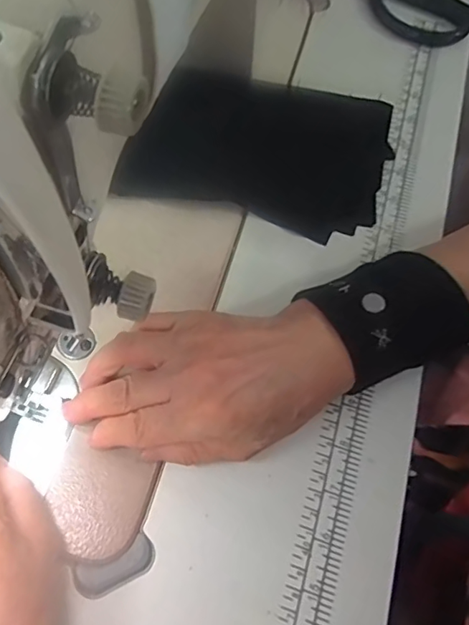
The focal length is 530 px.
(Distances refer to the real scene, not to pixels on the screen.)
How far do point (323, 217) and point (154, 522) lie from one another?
22.5 centimetres

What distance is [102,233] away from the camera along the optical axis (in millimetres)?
337

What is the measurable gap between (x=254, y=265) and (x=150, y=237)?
0.072 metres

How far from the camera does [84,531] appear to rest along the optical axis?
273 mm

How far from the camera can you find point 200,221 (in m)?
0.361

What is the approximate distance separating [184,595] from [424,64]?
1.381 ft

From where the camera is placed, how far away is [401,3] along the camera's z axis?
46.5 centimetres

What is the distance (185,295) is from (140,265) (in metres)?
0.036

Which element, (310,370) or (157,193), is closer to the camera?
(310,370)

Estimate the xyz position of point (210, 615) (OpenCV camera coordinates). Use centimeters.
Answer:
(-1.3, 15.3, 26.6)

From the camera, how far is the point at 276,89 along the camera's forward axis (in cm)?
37.1

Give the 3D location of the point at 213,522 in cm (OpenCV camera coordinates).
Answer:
(-1.3, 11.3, 28.5)

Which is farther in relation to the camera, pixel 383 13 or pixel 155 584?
pixel 383 13

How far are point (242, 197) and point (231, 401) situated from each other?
0.163 meters

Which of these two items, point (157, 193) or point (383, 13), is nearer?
point (157, 193)

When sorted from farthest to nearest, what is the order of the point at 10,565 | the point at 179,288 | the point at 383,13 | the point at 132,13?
the point at 383,13 → the point at 179,288 → the point at 10,565 → the point at 132,13

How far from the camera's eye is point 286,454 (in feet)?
0.998

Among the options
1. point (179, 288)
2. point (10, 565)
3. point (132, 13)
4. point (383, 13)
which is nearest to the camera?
point (132, 13)

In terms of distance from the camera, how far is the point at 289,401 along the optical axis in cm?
26.9

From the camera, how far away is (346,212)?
1.225 feet

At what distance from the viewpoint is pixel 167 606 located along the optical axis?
0.866 feet

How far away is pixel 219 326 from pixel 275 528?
0.114 metres

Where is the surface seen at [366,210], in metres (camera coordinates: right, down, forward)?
(0.086, -0.069, 0.375)
